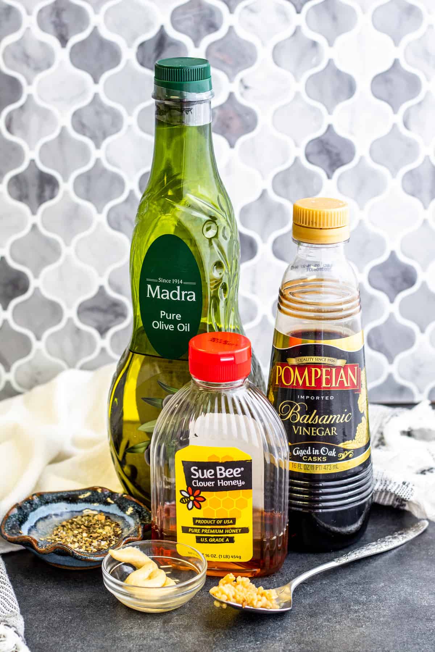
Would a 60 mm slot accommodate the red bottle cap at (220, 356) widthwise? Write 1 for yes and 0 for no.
1

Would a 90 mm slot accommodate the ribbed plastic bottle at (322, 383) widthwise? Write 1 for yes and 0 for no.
1

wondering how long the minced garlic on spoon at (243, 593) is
roughly 38 mm

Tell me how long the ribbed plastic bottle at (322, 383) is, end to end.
roughly 215 mm

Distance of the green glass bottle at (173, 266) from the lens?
roughly 717 mm

